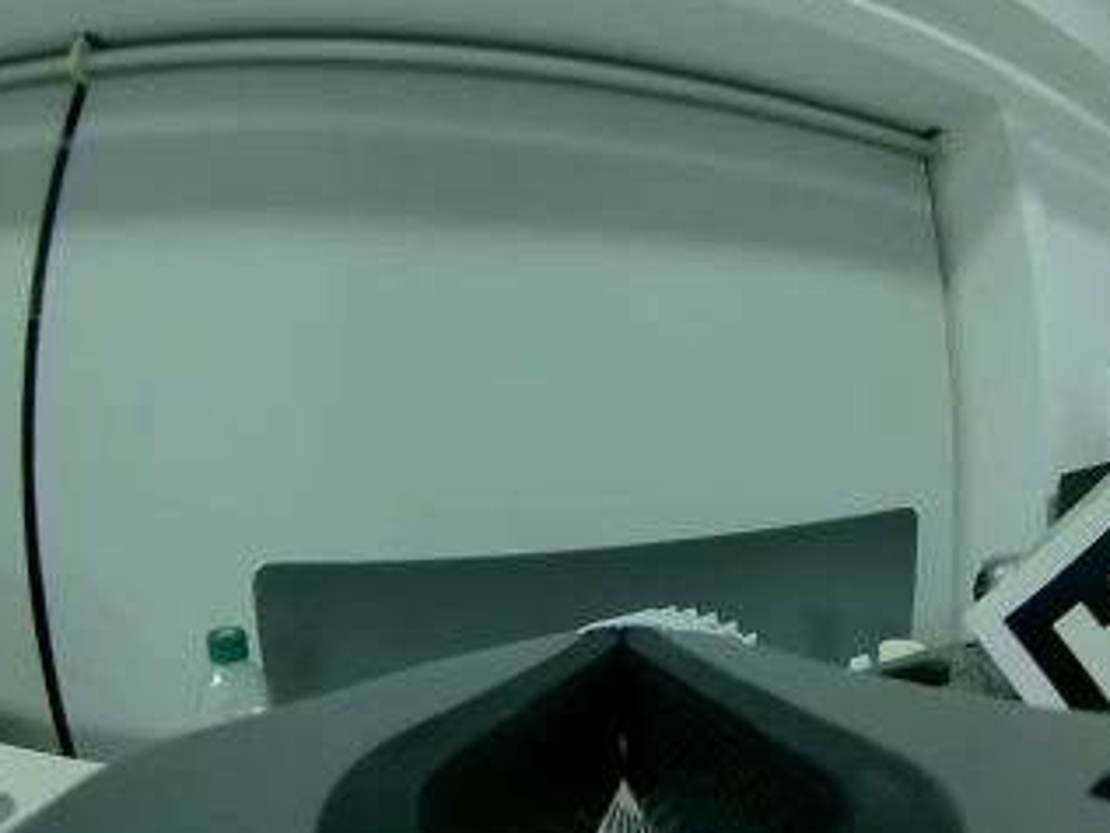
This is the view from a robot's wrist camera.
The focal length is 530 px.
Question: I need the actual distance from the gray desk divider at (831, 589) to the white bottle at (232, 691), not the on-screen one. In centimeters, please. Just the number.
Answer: 64.6

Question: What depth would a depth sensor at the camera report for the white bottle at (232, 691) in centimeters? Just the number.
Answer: 32.7

